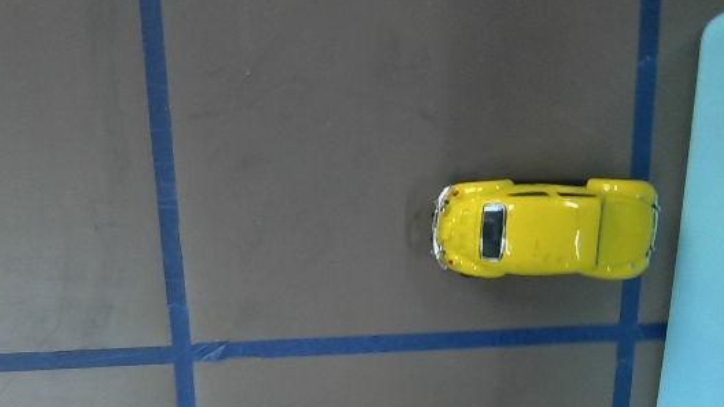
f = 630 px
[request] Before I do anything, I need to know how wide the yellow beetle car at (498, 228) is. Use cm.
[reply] 4.3
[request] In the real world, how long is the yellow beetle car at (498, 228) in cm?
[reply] 10.7
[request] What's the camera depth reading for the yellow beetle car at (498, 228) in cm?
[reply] 29.4
